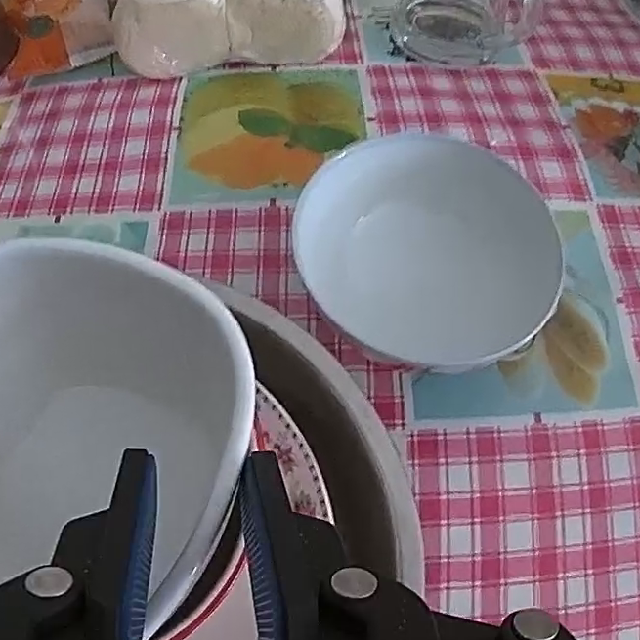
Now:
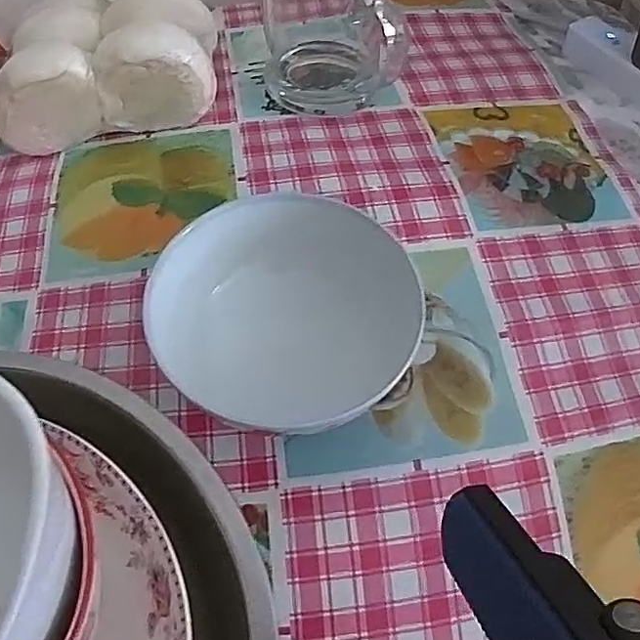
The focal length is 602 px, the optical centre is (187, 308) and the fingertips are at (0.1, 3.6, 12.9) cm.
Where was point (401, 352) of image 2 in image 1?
[543, 302]
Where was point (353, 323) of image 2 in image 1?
[492, 269]
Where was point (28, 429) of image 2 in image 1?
[231, 339]
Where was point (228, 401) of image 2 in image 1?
[376, 332]
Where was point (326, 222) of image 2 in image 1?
[469, 166]
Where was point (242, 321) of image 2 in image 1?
[387, 255]
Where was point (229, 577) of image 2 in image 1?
[377, 513]
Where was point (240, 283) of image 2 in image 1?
[385, 218]
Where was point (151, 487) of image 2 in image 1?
[303, 415]
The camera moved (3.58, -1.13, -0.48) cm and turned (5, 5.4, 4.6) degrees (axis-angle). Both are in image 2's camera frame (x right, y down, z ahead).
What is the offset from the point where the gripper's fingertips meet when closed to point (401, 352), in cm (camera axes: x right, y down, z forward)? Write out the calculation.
In image 1: (543, 302)
Lens distortion: too large to triangulate
Estimated depth ≈ 22.4 cm
Right of the camera ≈ 8.4 cm
Down from the camera ≈ 1.7 cm
From the fingertips = (right, down, depth) - fingertips = (8.4, 1.7, 22.4) - (0.1, 3.6, 12.9) = (8.3, -1.9, 9.5) cm
Between the fingers? no
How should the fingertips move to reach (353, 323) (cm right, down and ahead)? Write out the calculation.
In image 1: (492, 269)
Lens distortion: too large to triangulate
Estimated depth ≈ 25.4 cm
Right of the camera ≈ 7.2 cm
Down from the camera ≈ 0.7 cm
From the fingertips = (right, down, depth) - fingertips = (7.2, 0.7, 25.4) - (0.1, 3.6, 12.9) = (7.1, -2.9, 12.5) cm
Between the fingers? no
